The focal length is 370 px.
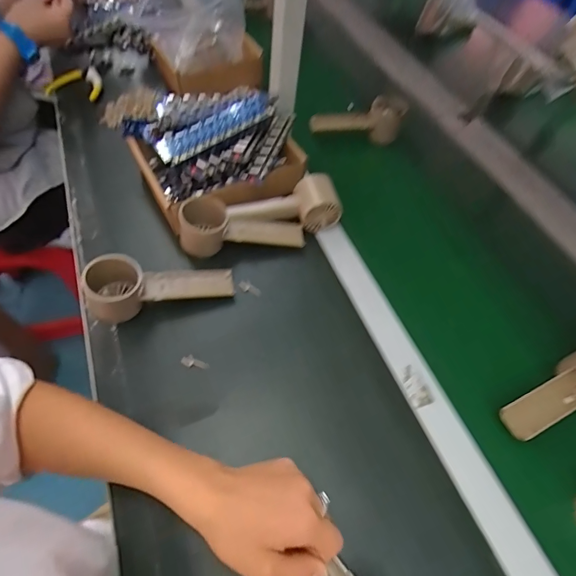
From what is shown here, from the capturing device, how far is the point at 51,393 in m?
0.316

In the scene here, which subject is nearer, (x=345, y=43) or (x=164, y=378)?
(x=164, y=378)

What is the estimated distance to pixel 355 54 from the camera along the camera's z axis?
1.004 meters

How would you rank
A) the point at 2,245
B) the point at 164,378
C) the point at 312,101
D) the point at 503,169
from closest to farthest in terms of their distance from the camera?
the point at 164,378 → the point at 503,169 → the point at 2,245 → the point at 312,101

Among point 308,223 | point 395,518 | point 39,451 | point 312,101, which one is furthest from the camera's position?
point 312,101

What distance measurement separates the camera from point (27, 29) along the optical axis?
2.086 feet

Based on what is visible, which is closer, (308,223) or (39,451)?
(39,451)

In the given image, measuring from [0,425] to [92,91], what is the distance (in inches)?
23.52

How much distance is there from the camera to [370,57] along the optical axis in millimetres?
1011

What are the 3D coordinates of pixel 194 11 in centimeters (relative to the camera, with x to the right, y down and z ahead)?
(-15.1, -44.7, 59.8)

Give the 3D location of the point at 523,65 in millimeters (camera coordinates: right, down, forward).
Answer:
(471, -446, 740)

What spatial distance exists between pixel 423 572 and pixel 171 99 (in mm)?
628

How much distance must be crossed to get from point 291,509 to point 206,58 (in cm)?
66.4

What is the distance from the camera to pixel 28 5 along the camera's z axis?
0.581 meters

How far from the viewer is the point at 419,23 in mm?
924

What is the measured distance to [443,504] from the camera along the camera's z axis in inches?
14.56

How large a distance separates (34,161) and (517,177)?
2.997ft

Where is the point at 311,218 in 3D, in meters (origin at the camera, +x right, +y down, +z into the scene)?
(0.032, -0.092, 0.488)

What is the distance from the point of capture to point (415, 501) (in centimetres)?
37.9

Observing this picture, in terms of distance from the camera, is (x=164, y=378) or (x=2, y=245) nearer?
(x=164, y=378)

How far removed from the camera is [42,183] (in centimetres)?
73.7

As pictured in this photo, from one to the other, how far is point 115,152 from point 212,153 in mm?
195

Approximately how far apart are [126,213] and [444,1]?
878mm
